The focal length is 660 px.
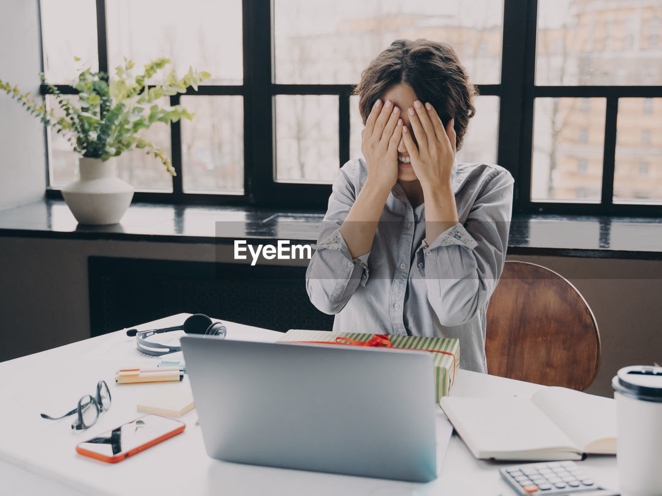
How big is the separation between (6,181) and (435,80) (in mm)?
2020

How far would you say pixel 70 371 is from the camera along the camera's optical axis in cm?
116

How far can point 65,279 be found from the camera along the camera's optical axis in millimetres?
2347

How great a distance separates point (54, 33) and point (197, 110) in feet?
2.35

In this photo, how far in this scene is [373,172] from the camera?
129 centimetres

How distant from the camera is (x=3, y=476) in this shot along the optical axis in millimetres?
865

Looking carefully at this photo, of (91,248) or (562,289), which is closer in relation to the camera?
(562,289)

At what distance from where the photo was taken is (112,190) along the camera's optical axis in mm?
2263

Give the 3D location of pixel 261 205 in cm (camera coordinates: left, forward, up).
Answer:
(28, 264, 17)

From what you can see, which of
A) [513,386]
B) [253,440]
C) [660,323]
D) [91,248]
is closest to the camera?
[253,440]

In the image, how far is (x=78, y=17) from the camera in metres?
2.75

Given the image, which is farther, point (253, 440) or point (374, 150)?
point (374, 150)

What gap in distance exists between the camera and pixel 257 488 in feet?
2.47

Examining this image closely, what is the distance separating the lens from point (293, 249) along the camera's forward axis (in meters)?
2.09

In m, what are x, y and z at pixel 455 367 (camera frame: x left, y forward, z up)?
(-0.20, 1.07, -0.19)

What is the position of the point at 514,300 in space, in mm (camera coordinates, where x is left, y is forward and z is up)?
(-396, 1426, -112)

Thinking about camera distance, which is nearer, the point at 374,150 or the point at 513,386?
the point at 513,386

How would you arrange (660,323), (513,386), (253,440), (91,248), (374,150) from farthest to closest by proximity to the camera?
(91,248) → (660,323) → (374,150) → (513,386) → (253,440)

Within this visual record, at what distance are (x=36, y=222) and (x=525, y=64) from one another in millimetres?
1822

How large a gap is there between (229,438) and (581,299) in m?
0.84

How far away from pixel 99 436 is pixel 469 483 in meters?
0.48

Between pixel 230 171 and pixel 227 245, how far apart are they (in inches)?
24.7

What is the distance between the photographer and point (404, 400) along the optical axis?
70 centimetres
